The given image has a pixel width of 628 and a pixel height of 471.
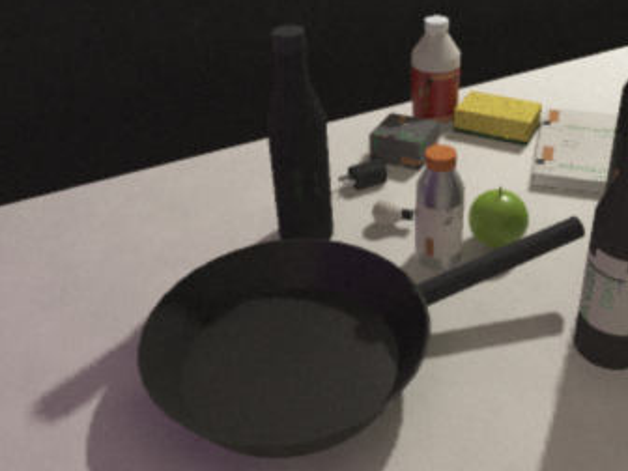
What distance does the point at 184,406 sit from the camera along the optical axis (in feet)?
1.939

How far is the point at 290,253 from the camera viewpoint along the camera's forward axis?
2.293 ft

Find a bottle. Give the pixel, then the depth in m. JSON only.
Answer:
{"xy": [298, 144], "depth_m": 0.686}

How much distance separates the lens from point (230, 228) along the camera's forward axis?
80.1 cm

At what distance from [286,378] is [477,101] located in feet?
1.680

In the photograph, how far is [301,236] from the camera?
2.464 ft

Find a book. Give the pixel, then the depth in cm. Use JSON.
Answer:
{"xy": [574, 150], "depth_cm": 85.2}

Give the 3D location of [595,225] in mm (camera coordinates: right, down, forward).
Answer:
(221, -7, 537)

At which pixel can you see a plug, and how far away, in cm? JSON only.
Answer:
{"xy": [365, 174], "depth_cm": 83.2}

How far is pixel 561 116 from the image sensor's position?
927mm

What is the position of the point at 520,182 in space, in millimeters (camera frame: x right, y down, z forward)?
(251, -64, 835)

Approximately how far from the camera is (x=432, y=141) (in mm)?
889

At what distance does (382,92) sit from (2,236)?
2.227 feet

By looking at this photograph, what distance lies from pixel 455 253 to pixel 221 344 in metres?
0.243

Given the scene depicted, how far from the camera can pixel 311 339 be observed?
2.116ft

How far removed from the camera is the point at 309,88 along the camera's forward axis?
67.6 centimetres
